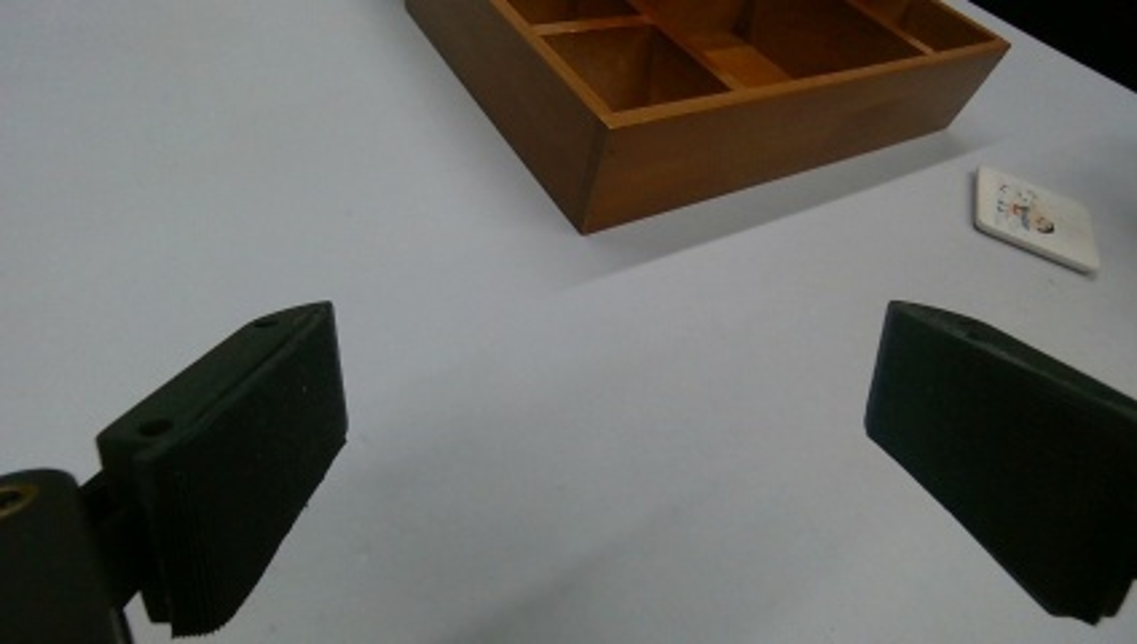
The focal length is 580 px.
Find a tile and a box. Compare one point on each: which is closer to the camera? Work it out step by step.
Tile: at (1039, 218), depth ≈ 29.0 cm
Box: at (725, 92), depth ≈ 22.7 cm
Comparison: 22.7 < 29.0
Closer: box
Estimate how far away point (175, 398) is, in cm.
6.4
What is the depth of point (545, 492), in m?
0.165
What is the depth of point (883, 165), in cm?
30.4
